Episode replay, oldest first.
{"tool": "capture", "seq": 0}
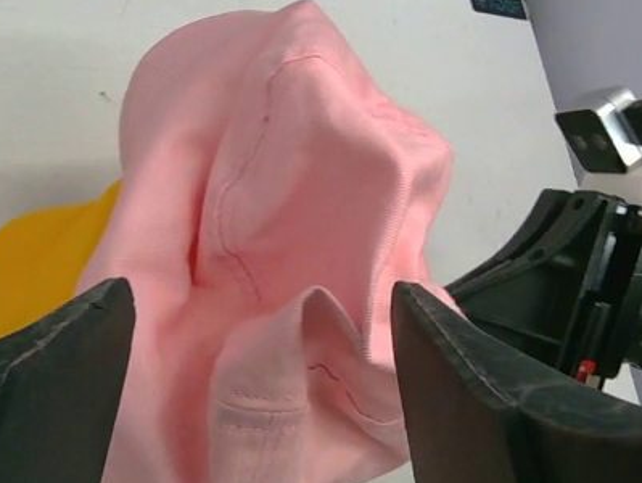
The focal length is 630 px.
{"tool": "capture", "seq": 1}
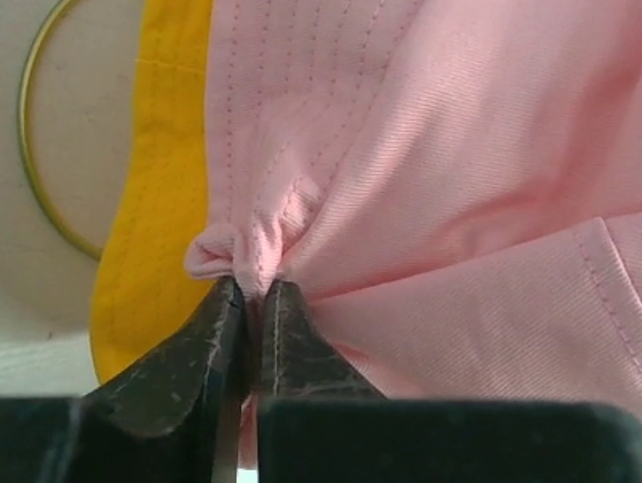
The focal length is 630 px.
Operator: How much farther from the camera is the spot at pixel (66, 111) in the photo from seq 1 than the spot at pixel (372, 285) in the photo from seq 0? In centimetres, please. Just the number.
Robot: 8.9
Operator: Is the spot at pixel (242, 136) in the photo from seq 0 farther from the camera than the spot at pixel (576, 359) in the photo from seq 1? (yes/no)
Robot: Yes
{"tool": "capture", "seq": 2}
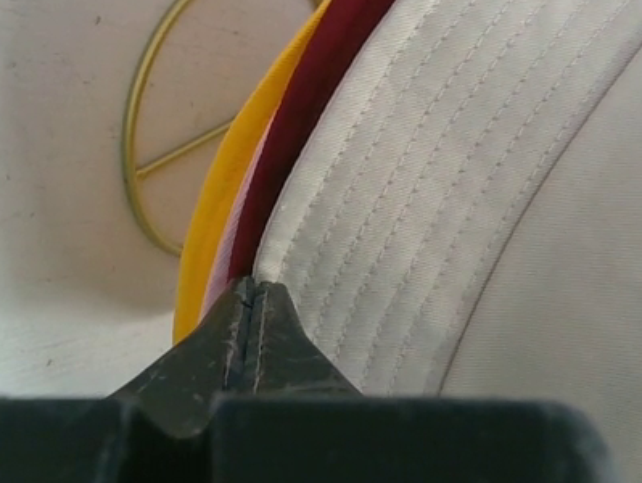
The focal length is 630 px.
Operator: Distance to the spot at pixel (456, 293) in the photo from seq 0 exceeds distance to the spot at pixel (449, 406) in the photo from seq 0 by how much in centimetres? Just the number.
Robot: 23.3
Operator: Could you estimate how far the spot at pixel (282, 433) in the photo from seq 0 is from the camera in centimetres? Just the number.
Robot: 18.2
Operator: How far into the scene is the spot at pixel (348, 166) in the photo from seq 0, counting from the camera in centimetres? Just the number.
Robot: 18.1
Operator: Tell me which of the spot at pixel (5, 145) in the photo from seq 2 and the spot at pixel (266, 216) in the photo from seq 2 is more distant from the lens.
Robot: spot at pixel (5, 145) in the photo from seq 2
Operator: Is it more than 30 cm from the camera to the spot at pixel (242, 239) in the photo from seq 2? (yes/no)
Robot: No
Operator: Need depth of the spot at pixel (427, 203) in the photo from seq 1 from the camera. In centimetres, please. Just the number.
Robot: 14.6
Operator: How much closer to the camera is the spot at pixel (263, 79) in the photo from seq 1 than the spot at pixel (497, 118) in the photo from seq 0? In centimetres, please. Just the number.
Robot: 59.6
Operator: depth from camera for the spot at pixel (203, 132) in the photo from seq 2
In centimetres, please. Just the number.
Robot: 28.0
